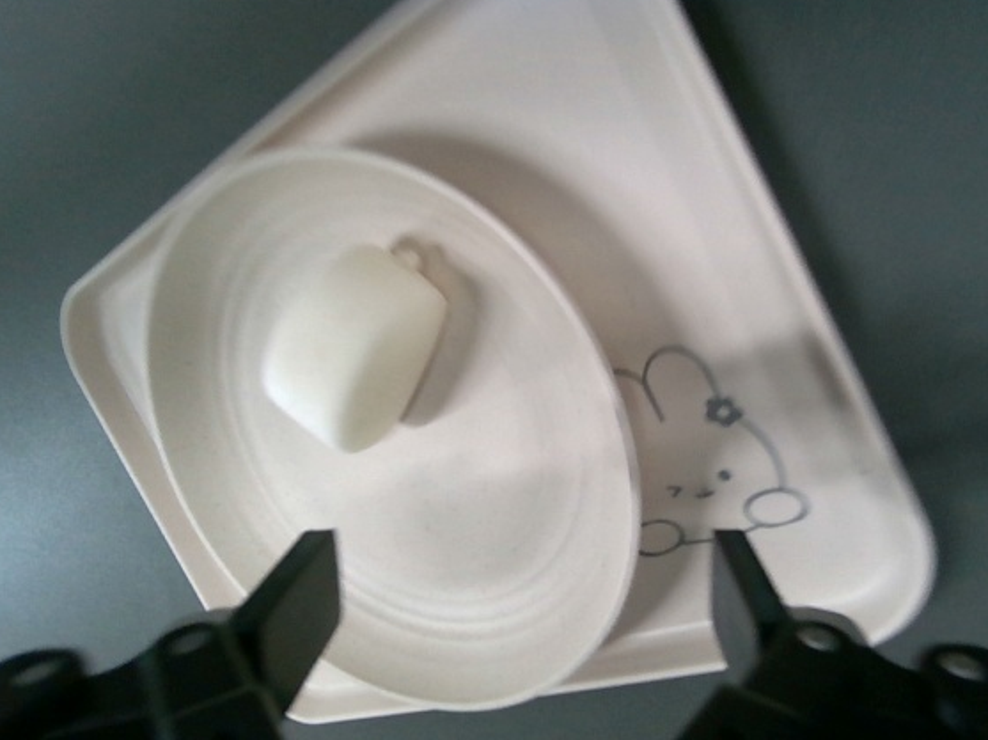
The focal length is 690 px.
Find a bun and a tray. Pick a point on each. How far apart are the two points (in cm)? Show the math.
Bun: pixel (352, 346), depth ≈ 20.2 cm
Tray: pixel (580, 86), depth ≈ 18.7 cm
Difference in the image plane ≈ 9.8 cm
Depth difference = 20.2 − 18.7 = 1.5 cm
Straight-line distance = √(difference in the image plane² + depth difference²) = √(9.8² + 1.5²) = 9.9 cm
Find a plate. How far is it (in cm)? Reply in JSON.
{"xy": [490, 572], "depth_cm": 24.0}
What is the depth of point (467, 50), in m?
0.198
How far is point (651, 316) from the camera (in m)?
0.196
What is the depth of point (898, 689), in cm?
10.2
